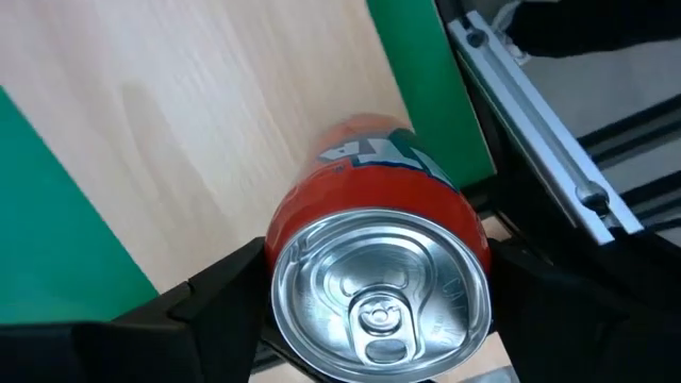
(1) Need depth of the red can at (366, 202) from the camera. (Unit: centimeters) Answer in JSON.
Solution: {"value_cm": 7.9}
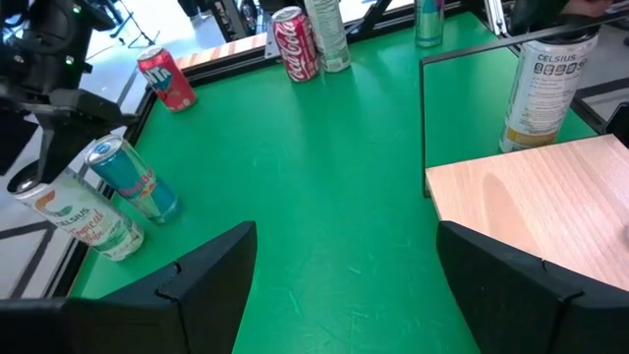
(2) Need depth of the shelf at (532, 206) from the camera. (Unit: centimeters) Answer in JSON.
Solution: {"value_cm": 29.7}
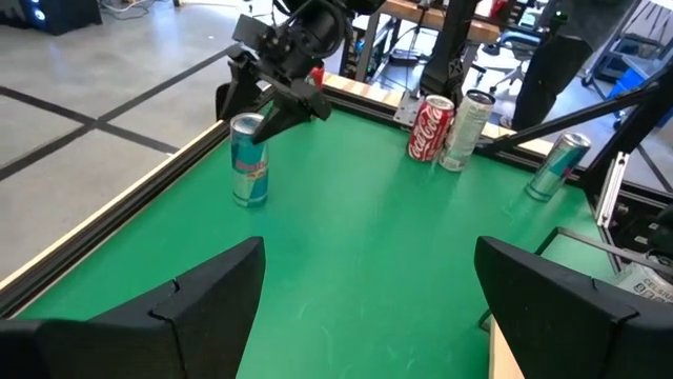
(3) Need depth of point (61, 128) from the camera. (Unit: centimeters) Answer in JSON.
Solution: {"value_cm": 187.1}
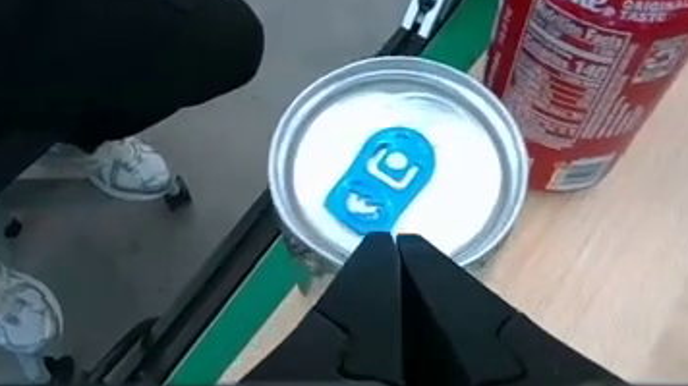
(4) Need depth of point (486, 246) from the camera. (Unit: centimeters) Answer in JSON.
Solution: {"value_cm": 12.3}
